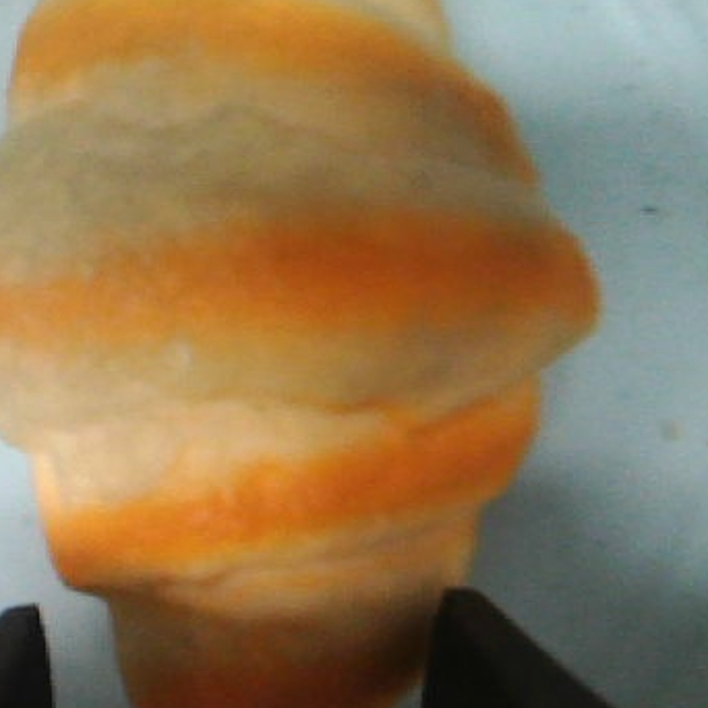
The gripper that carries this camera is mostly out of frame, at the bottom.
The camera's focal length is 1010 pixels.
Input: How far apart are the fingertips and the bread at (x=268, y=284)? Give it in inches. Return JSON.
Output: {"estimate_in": 1.9}
